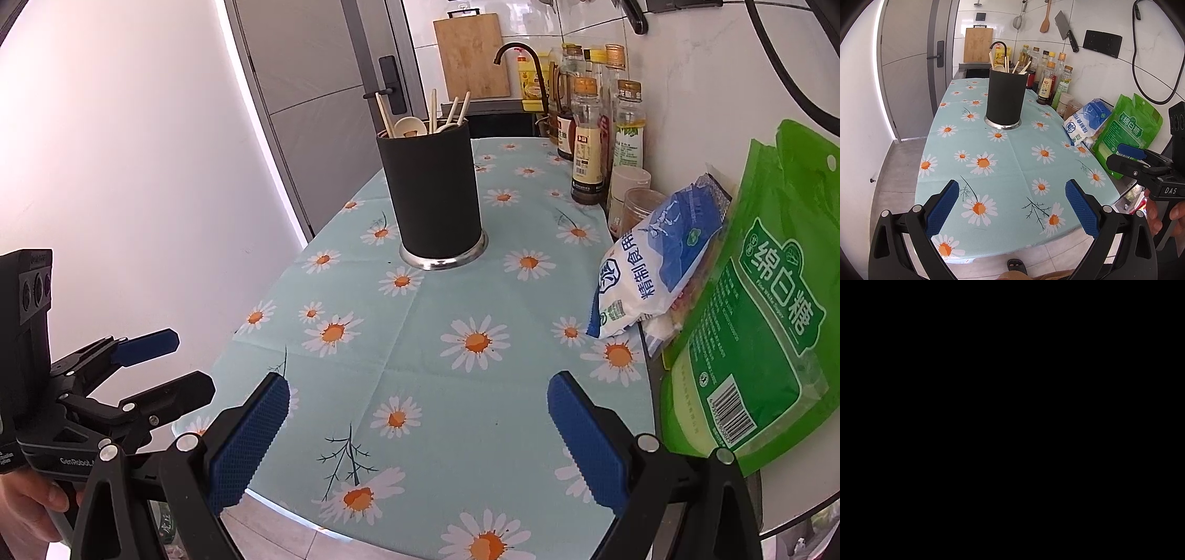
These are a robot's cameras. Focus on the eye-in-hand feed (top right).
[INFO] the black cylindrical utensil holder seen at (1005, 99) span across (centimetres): 10.0
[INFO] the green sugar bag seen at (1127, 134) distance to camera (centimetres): 26.2
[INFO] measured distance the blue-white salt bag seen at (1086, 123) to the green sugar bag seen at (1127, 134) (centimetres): 14.8
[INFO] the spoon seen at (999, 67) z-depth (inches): 13.5
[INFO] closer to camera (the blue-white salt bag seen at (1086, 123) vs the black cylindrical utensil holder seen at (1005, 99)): black cylindrical utensil holder
